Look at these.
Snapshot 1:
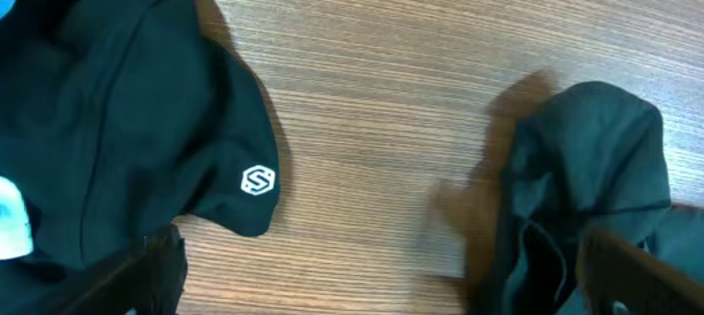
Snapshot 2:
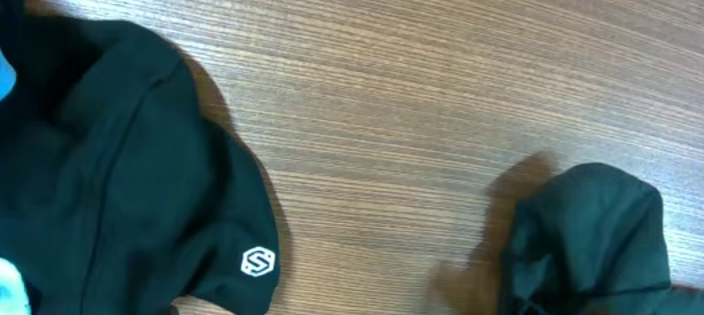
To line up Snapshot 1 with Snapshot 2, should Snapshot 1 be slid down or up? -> down
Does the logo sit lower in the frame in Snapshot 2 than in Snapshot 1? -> yes
